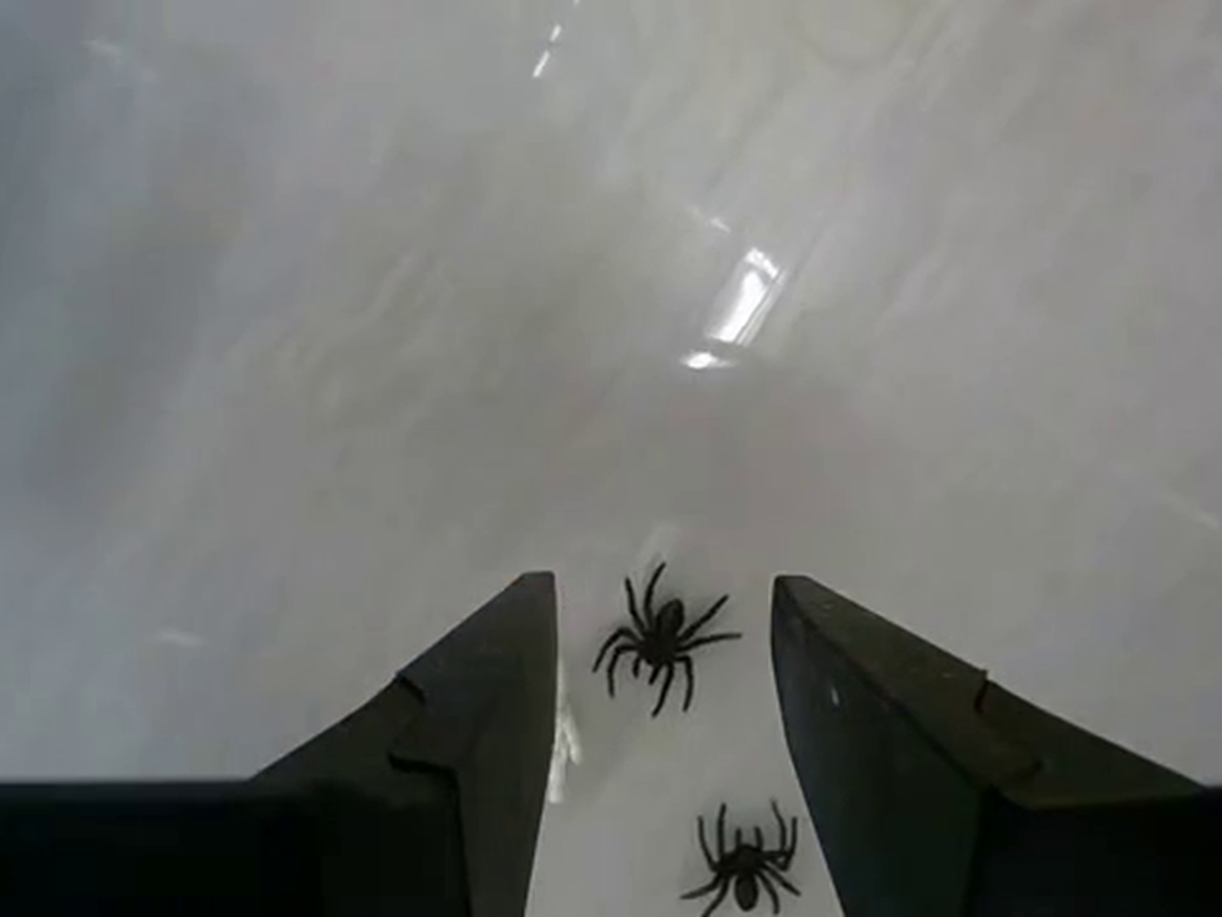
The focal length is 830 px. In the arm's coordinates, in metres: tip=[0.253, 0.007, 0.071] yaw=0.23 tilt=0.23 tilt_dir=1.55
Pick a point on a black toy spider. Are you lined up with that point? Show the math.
Black toy spider: pixel (663, 640)
Going straight down, the gripper lands at: (618, 506)
Offset right in the image ≈ 0.010 m
Offset up in the image ≈ -0.031 m
Image right, in the arm's axes = (cos(yaw), sin(yaw)) = (cos(0.23), sin(0.23)) = (0.974, 0.228)
Image up, in the arm's axes = (-sin(yaw), cos(yaw)) = (-0.228, 0.974)
Move = offset right × image right + offset up × image up = 0.010 × (0.974, 0.228) + (-0.031) × (-0.228, 0.974) = (0.017, -0.028) m
Goal = tip + move = (0.253, 0.007) + (0.017, -0.028) = (0.270, -0.021) m
Length of the move = √(0.017² + (-0.028)²) = 0.033 m
Lined up (within 0.02 m)? 0.033 ≥ 0.02, so no
